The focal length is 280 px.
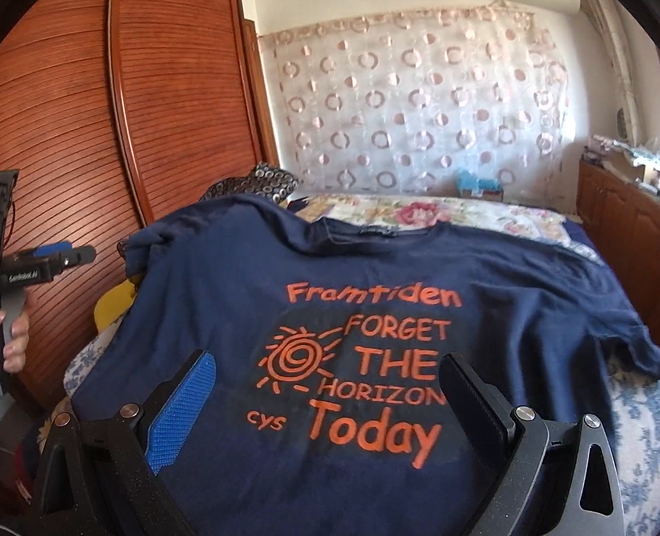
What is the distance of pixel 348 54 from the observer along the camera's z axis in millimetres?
1624

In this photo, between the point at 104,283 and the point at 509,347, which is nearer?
the point at 509,347

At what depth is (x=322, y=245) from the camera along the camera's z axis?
39.2 centimetres

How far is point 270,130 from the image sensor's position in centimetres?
213.9

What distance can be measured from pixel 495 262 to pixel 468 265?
0.038m

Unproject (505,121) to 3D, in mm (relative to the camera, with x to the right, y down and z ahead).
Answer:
(1228, -1031, 1456)

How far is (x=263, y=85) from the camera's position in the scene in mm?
1927

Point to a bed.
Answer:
(640, 426)

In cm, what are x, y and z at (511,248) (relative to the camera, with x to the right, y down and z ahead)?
(25.3, -2.8, 32.9)

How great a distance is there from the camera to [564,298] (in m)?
0.217

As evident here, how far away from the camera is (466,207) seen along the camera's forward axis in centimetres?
119.7

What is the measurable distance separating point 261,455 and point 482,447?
5.76 inches

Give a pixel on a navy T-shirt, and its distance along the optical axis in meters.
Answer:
(379,291), 0.296 meters

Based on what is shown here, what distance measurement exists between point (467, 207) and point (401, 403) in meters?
1.248

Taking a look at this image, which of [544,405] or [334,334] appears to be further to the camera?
[334,334]

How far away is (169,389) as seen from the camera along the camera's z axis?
2.97 inches

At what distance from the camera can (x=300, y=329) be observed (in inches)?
10.45

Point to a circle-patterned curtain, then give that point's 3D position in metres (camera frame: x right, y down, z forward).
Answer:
(424, 111), at (0.678, -1.119, 1.678)

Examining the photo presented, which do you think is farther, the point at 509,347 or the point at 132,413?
the point at 509,347

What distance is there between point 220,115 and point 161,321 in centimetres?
107.0
